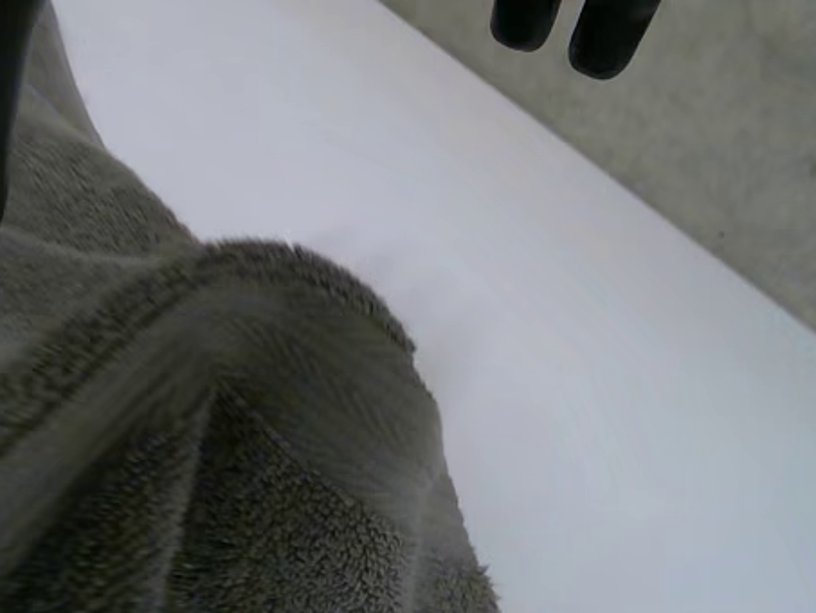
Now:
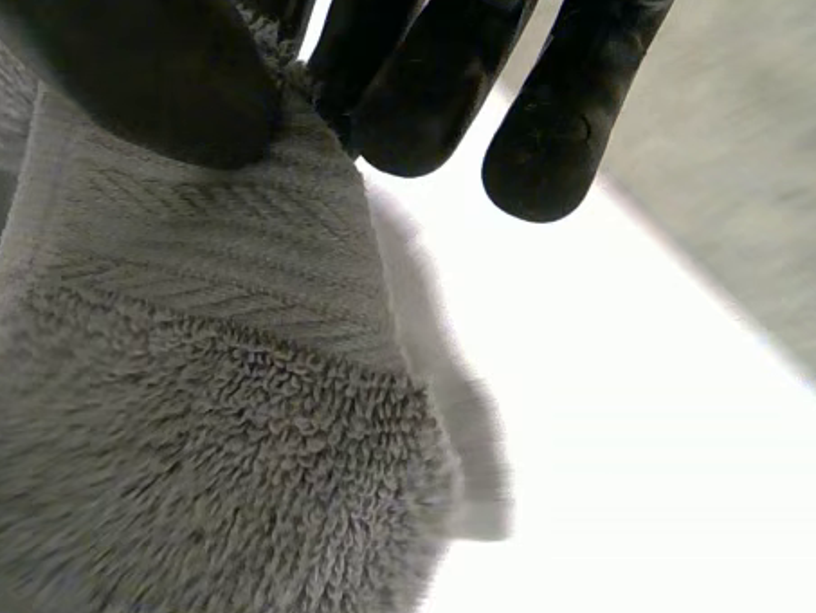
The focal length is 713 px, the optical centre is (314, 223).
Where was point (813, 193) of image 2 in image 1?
out of view
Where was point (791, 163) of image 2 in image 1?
out of view
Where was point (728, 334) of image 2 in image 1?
[764, 324]
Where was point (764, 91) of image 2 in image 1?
[782, 56]
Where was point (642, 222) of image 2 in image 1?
[657, 209]
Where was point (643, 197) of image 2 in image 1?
[657, 181]
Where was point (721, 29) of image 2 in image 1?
out of view
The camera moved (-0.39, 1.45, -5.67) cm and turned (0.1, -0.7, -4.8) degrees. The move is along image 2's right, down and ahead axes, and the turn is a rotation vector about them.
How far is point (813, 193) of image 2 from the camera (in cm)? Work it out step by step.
Match in image 1: out of view, so can't triangulate
Estimated depth ≈ 59.1 cm
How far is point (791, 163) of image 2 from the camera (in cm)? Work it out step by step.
Match in image 1: out of view, so can't triangulate
Estimated depth ≈ 59.4 cm
